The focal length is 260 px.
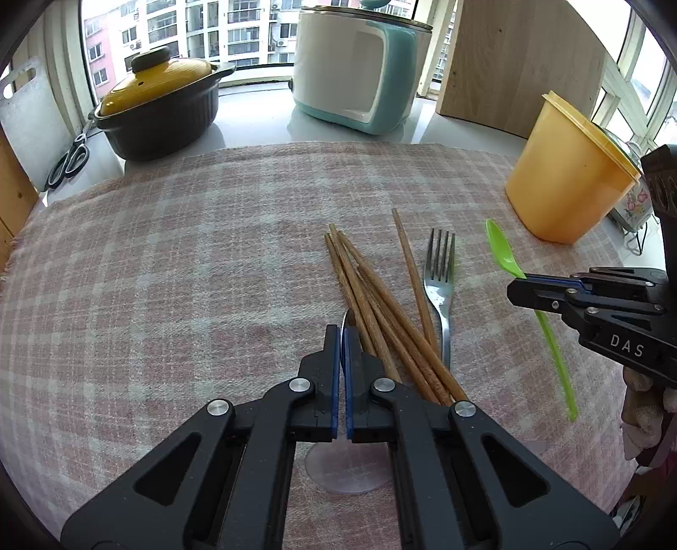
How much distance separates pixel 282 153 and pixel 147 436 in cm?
26.3

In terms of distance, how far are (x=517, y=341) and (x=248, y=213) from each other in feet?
0.760

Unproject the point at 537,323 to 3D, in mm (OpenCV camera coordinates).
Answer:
(168, 48, 171)

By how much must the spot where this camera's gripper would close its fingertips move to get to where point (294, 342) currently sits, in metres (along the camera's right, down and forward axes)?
(-0.026, 0.009, 0.014)

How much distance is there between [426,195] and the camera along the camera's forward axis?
23.2 centimetres

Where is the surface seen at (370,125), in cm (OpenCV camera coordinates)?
(3.4, -15.3, 25.0)

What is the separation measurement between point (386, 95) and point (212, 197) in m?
0.187

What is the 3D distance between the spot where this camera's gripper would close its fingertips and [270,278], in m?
0.062

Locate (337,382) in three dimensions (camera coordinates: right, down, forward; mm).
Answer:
(-1, 40, 84)

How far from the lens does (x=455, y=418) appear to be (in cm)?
6.2

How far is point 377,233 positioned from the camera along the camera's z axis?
197 millimetres

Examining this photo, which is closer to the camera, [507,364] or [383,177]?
[507,364]

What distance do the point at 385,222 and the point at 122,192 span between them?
0.263 meters

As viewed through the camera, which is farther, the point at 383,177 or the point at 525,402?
the point at 383,177

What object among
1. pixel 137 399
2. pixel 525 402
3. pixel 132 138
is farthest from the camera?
pixel 132 138

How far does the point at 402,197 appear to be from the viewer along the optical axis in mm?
223

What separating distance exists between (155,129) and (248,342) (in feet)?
0.770

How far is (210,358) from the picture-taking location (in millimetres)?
131

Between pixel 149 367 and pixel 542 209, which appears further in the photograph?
pixel 542 209

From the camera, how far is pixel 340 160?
244 mm

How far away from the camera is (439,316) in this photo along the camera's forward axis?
162 mm

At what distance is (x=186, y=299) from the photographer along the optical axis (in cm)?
14.8

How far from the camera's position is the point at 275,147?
24.4 cm

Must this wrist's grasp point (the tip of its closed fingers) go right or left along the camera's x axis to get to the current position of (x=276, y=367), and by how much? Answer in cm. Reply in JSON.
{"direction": "left", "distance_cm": 3.5}

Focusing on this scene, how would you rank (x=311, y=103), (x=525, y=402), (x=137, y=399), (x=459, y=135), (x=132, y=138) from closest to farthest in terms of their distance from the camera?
1. (x=137, y=399)
2. (x=525, y=402)
3. (x=132, y=138)
4. (x=311, y=103)
5. (x=459, y=135)

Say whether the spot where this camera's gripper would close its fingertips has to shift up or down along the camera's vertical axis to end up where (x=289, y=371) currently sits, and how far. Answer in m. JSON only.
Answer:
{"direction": "down", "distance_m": 0.023}

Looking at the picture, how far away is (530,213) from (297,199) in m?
0.242
